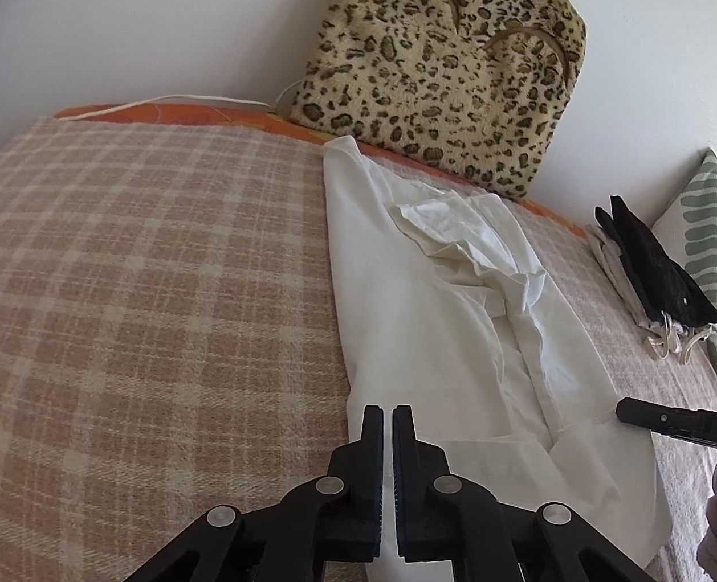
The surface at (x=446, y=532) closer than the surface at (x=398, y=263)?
Yes.
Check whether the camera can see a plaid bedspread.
Yes.
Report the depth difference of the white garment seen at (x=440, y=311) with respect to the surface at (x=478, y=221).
-90 mm.
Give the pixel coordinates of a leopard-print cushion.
(x=440, y=66)
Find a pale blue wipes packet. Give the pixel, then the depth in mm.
No pale blue wipes packet visible.
